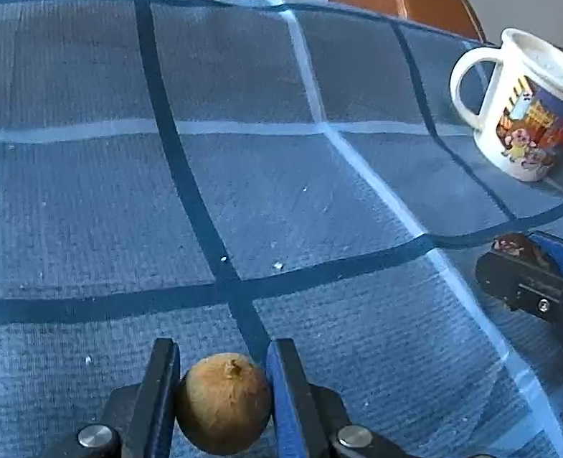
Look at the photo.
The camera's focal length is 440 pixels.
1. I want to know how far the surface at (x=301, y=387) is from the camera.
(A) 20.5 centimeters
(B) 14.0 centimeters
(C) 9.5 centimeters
C
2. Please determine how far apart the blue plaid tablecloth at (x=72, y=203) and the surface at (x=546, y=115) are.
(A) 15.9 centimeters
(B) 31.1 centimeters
B
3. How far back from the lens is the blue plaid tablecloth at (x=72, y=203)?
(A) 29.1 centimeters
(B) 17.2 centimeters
B
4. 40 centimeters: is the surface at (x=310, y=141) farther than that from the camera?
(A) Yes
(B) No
B
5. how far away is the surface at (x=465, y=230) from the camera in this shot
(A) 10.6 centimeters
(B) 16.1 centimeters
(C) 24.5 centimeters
C
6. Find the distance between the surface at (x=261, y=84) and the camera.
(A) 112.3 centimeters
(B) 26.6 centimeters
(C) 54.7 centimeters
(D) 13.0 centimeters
B
